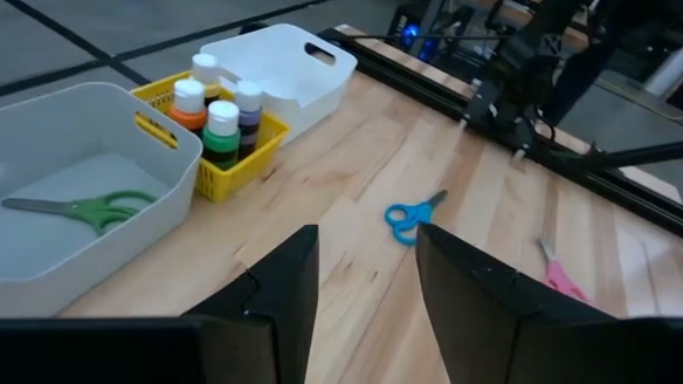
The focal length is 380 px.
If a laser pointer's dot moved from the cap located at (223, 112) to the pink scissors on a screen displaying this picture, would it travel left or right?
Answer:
right
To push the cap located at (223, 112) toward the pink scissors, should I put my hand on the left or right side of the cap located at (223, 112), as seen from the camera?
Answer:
left
